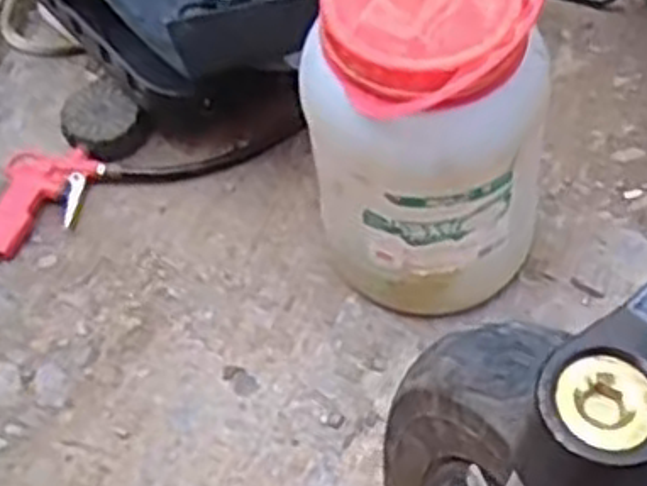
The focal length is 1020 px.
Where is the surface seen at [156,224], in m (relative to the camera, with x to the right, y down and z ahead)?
(-0.146, -0.015, 0.940)

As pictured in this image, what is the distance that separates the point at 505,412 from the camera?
16.11 inches

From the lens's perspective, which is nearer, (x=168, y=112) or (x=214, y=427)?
(x=214, y=427)

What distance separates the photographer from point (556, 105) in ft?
3.24

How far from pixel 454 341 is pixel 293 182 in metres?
0.48

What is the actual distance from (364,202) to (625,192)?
30.7 centimetres

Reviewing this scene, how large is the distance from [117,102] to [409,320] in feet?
1.14

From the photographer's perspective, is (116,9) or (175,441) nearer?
(175,441)

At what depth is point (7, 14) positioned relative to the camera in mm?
1142

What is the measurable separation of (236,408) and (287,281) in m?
0.13

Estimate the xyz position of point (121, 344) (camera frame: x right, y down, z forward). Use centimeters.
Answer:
(-16.5, 8.5, 86.4)

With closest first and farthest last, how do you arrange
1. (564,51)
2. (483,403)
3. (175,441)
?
(483,403) < (175,441) < (564,51)

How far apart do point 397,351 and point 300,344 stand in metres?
0.08

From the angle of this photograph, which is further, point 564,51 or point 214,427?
point 564,51

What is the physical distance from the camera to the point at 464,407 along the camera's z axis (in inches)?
17.30

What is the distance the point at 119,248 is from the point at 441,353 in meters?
0.50

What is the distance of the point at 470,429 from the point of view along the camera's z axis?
1.455ft

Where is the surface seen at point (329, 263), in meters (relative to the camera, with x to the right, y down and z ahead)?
(0.006, 0.018, 0.882)

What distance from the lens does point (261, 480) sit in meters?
0.78

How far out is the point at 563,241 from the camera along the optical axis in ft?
2.91

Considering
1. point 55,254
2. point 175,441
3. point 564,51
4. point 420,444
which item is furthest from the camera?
point 564,51

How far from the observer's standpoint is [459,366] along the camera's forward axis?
1.501ft

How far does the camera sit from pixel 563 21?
1.06 meters
